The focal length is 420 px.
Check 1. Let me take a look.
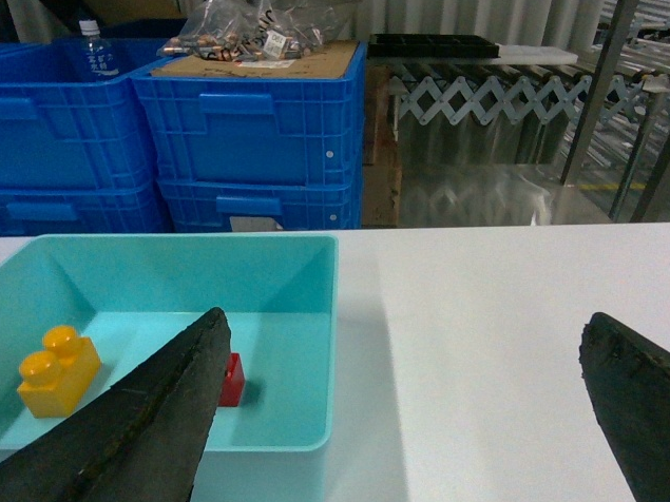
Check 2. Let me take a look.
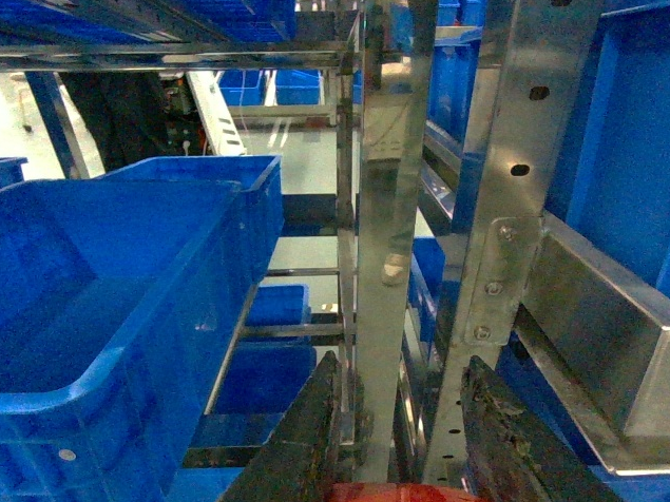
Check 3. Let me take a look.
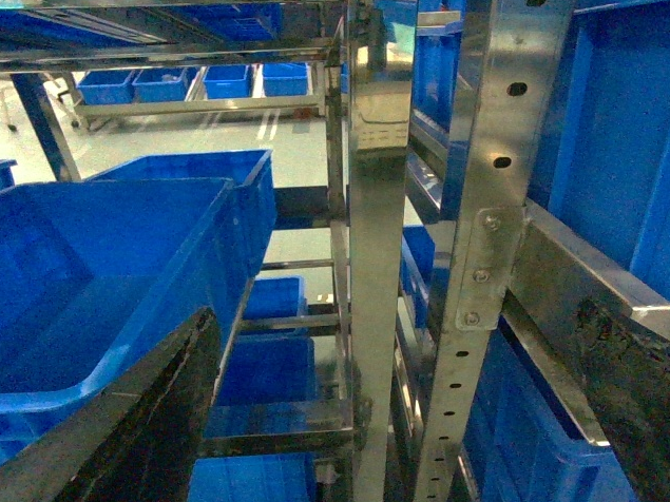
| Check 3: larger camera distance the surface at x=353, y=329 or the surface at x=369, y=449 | the surface at x=369, y=449 |
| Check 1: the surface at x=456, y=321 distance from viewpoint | 46.8 cm |
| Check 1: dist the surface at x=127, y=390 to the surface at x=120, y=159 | 64.7 cm |
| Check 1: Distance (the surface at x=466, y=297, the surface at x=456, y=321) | 4.6 cm |
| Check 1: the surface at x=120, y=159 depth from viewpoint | 63.1 cm |
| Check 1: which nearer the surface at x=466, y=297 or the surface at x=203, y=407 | the surface at x=203, y=407 |
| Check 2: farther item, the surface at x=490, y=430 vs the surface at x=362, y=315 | the surface at x=362, y=315 |
